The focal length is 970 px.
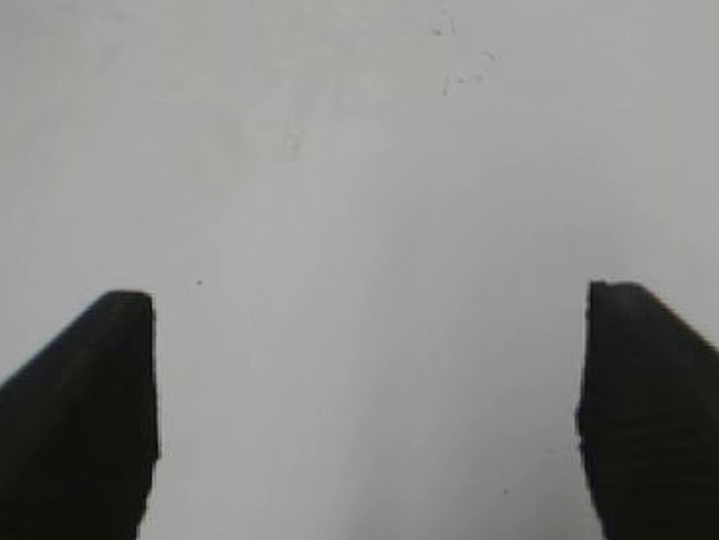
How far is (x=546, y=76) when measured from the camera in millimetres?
446

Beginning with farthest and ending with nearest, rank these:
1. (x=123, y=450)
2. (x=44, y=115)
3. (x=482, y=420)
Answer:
(x=44, y=115), (x=482, y=420), (x=123, y=450)

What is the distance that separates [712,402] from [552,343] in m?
0.29

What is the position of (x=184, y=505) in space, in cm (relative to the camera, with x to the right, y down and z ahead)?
(-6.0, 8.0, 35.0)

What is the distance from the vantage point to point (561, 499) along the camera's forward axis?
34.8 cm

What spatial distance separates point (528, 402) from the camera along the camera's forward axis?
36.5 centimetres

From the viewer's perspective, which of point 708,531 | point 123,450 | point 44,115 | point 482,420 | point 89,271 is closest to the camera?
point 708,531

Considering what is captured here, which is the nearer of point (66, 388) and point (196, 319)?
point (66, 388)

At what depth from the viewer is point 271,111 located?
0.44 meters

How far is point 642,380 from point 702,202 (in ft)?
1.09

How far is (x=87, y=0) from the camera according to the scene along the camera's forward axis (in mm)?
477

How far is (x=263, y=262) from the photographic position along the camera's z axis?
399mm

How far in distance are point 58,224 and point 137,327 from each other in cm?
31.7

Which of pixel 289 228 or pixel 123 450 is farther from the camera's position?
pixel 289 228

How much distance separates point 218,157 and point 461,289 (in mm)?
124

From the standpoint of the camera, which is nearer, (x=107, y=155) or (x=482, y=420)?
(x=482, y=420)

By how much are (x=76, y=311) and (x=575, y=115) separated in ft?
0.76

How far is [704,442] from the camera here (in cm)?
8.5

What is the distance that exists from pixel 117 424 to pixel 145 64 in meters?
0.38

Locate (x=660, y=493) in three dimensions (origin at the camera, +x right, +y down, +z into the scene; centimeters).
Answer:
(2.9, 2.1, 9.7)

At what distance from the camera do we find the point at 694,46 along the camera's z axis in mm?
454

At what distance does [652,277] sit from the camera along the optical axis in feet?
1.28

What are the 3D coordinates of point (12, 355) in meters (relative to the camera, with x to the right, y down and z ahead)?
(-0.132, 0.032, 0.381)
